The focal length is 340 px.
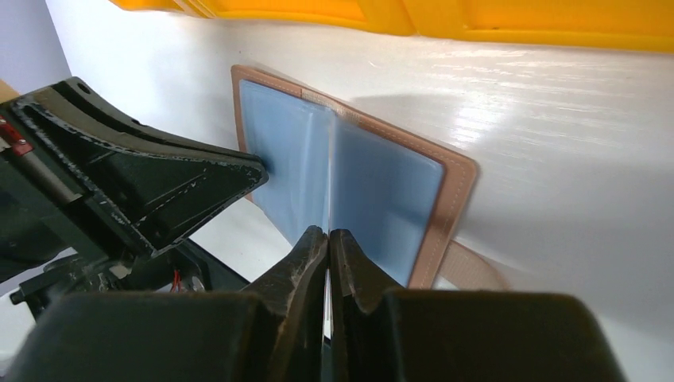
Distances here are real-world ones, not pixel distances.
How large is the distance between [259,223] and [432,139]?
0.173 metres

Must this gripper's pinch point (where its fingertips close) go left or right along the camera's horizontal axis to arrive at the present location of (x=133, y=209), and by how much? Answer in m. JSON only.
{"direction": "left", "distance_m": 0.108}

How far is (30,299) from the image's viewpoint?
1.127 feet

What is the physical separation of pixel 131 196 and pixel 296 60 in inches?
4.64

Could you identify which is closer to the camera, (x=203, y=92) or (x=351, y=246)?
(x=351, y=246)

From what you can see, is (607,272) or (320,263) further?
(607,272)

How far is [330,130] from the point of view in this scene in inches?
7.25

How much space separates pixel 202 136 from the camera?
295mm

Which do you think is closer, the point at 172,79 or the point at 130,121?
the point at 130,121

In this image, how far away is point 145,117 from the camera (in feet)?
1.219

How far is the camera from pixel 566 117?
0.365ft

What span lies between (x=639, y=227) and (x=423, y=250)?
84mm

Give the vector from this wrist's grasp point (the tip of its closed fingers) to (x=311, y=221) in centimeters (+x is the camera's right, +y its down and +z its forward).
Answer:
(-1.1, 0.2, 6.6)

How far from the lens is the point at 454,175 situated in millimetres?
145

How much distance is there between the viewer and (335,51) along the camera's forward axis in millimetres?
166

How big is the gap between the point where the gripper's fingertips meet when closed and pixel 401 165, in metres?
0.046

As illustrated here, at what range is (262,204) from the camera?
9.92 inches

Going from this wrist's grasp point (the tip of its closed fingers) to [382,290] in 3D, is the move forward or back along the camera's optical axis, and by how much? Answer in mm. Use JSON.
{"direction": "back", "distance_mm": 72}

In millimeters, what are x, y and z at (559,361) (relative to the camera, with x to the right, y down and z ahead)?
(19, 15, 29)

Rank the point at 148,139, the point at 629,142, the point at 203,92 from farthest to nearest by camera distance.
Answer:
the point at 203,92 > the point at 148,139 > the point at 629,142

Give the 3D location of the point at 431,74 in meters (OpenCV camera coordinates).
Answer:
(0.039, -0.046, 0.137)

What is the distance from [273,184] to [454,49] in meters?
0.142

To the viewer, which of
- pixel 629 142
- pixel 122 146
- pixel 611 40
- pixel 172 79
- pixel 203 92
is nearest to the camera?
pixel 611 40

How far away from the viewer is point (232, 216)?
30.8cm

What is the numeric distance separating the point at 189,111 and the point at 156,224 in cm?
13.1

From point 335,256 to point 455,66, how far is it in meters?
0.085

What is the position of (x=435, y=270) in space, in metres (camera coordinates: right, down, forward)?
(0.050, 0.040, 0.169)
